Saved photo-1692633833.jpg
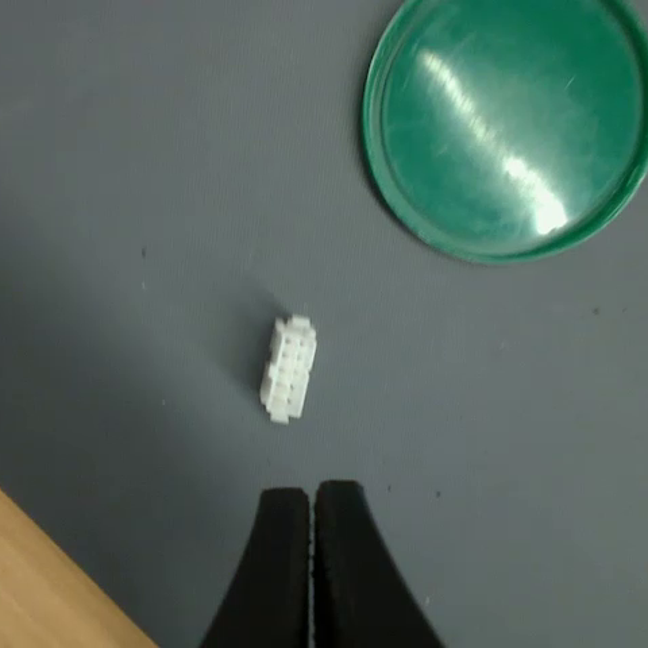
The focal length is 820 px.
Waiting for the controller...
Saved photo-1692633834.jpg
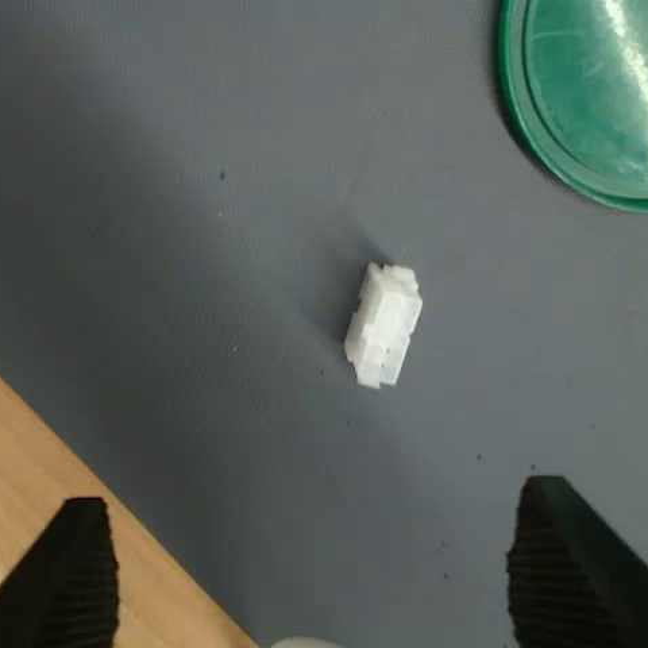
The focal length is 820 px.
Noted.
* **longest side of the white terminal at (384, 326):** 0.03 meters
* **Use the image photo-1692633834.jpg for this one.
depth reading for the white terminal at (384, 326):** 0.20 meters
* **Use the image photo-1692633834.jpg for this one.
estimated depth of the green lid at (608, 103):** 0.20 meters
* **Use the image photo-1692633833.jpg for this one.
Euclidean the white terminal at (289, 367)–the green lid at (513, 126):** 0.09 meters
